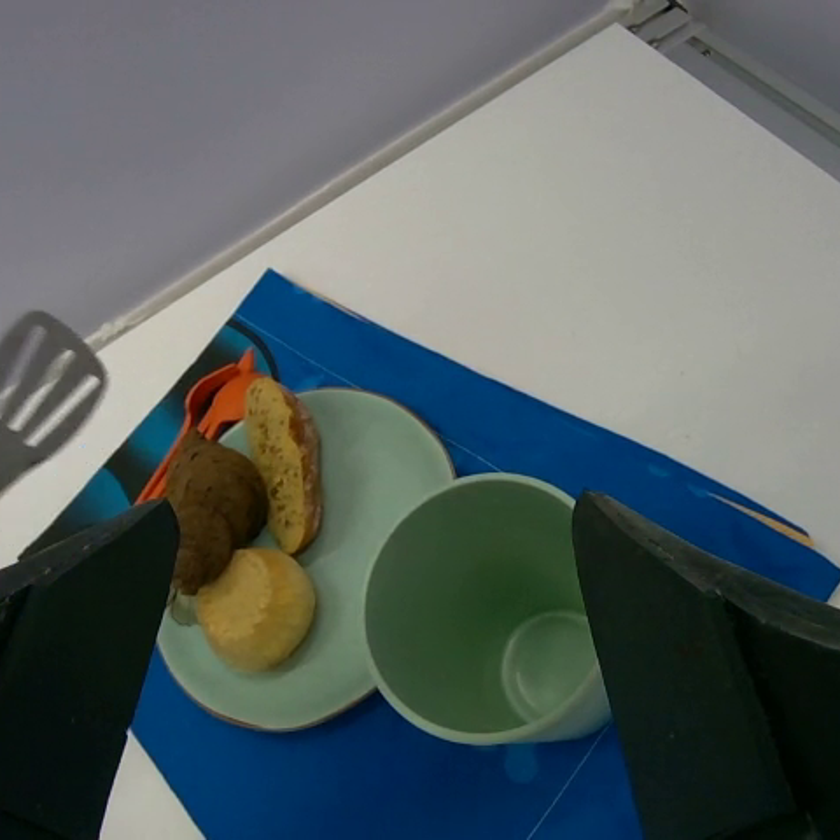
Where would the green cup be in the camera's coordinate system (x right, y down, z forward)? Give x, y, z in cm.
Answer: (3.8, 10.0, 30.9)
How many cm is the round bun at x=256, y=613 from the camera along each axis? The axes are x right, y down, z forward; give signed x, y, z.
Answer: (-7.1, 9.4, 34.6)
